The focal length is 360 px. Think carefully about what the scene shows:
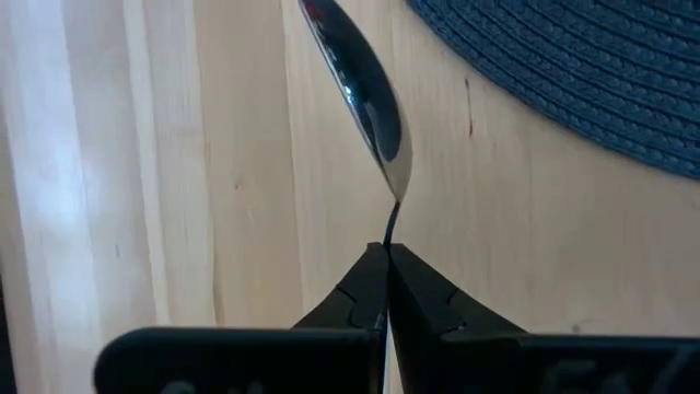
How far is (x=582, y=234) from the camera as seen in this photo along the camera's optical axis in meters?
0.116

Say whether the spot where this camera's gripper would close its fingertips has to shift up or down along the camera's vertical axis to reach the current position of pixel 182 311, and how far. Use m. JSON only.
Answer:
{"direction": "down", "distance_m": 0.039}

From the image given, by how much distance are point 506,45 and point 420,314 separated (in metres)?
0.099

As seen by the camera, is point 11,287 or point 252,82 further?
point 11,287

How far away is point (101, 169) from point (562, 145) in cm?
22.6

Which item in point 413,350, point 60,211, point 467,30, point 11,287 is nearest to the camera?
point 413,350

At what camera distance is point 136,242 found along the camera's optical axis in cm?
19.2

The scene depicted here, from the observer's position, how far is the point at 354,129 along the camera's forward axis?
0.471 feet

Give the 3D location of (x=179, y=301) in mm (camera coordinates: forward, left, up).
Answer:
(183, 90, -53)

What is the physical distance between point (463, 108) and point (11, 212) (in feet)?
0.945

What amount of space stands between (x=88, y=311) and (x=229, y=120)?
0.153 m

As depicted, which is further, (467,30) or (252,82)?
(252,82)

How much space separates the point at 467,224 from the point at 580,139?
0.046 meters

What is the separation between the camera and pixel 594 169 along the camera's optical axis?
0.374 feet

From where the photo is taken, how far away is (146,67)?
179 mm

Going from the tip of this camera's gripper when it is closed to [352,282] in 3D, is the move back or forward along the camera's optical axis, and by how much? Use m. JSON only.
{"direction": "back", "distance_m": 0.032}

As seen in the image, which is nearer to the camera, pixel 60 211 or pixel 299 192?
pixel 299 192

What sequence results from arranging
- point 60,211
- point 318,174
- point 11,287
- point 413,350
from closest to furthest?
point 413,350 < point 318,174 < point 60,211 < point 11,287

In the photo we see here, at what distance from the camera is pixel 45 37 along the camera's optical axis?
20.5 centimetres

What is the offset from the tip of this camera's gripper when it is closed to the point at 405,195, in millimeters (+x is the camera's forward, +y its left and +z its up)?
(27, -10, 21)

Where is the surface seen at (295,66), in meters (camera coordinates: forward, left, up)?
(0.150, 0.024, 0.057)

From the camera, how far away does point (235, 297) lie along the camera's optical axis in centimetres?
16.9

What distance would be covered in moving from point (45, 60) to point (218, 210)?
0.493ft

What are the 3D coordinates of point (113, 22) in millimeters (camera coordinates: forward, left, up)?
(185, 127, 94)

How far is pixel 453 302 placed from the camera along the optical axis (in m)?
0.067

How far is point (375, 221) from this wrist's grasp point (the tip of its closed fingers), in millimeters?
34

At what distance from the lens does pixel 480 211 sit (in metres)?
0.128
